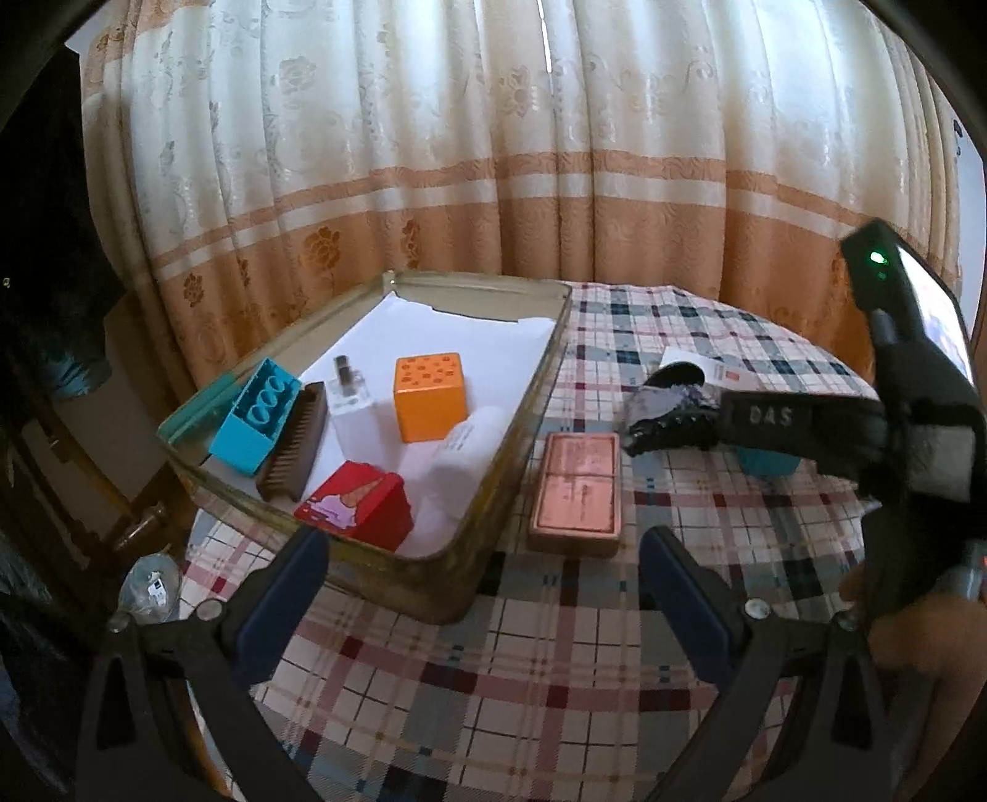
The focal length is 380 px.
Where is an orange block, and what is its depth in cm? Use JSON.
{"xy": [430, 388], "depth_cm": 20.1}
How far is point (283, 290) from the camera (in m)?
0.635
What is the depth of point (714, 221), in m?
0.365
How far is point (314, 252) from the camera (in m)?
0.560
